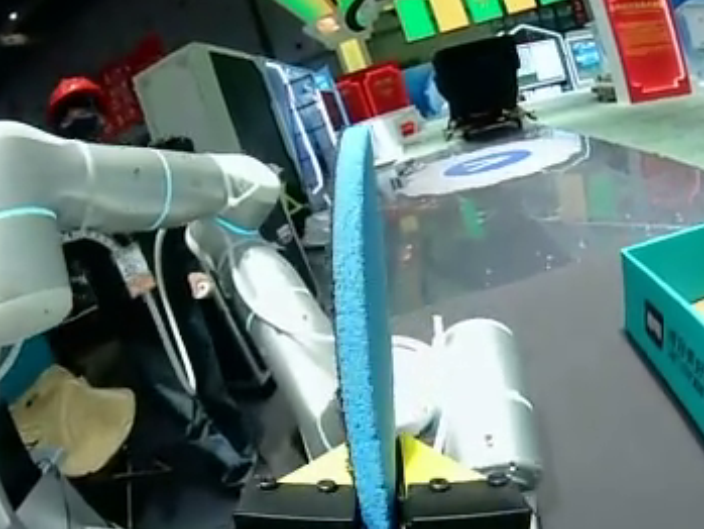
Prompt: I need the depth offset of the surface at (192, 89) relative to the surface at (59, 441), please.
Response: Relative to the camera, the surface at (192, 89) is deeper than the surface at (59, 441) by 3.12m.

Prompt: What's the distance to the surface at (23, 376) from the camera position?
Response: The distance between the lens and the surface at (23, 376) is 1.88m.

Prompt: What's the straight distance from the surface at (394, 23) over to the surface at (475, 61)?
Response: The surface at (475, 61) lies at a distance from the surface at (394, 23) of about 2.22m.

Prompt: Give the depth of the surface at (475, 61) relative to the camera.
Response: Looking through the camera, the surface at (475, 61) is about 6.10m away.

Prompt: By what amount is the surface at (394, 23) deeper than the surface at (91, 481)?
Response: The distance from the camera to the surface at (394, 23) exceeds that to the surface at (91, 481) by 5.79m.

